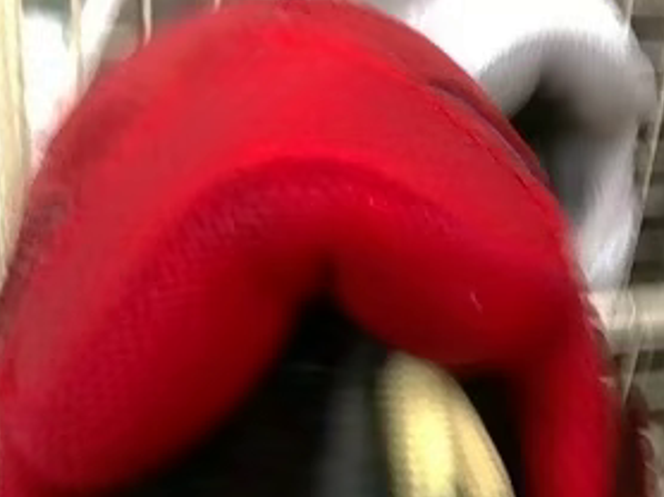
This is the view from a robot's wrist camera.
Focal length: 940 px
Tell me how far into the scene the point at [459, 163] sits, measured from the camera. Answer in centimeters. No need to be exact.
6 centimeters.
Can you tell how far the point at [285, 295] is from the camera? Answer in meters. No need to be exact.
0.06 meters.
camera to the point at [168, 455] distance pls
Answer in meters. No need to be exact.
0.06 meters.
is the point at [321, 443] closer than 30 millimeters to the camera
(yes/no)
No.
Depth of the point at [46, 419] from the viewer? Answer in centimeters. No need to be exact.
6 centimeters.
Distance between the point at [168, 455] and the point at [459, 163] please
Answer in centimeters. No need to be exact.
3 centimeters.
